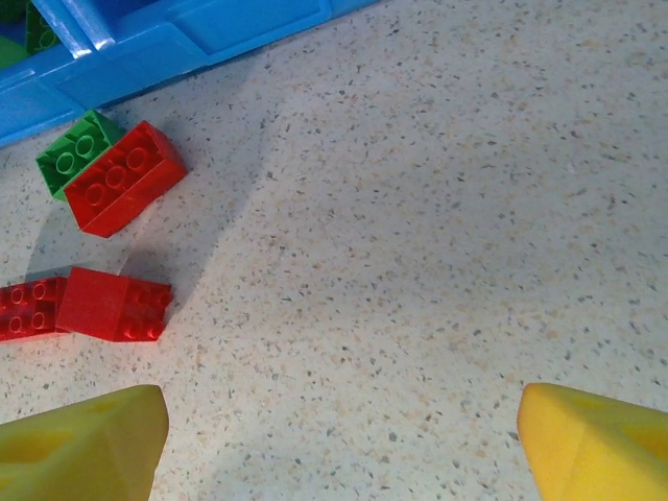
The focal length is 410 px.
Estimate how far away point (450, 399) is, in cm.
17.7
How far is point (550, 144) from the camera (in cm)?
18.5
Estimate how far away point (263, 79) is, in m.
0.235
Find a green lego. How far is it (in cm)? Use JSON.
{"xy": [75, 154], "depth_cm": 24.0}
